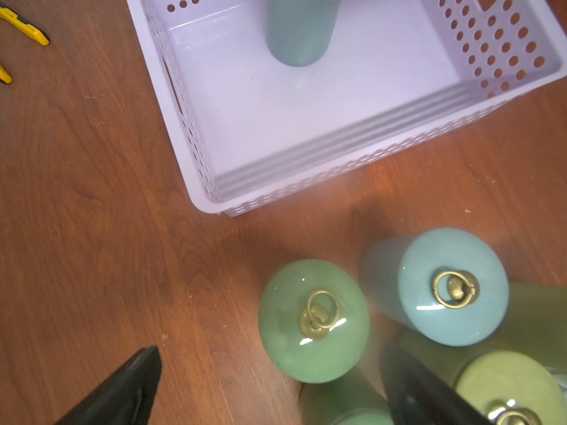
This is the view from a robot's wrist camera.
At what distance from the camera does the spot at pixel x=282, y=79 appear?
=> ~28.7 centimeters
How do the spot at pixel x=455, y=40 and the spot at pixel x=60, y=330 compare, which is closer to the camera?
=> the spot at pixel x=60, y=330
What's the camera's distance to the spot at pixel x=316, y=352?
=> ~15.8 centimeters
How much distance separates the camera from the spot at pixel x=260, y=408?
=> ~23.4 centimeters
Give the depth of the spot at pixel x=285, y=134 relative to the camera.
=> ~27.8 centimeters
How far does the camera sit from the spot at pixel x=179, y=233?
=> ~25.6 centimeters
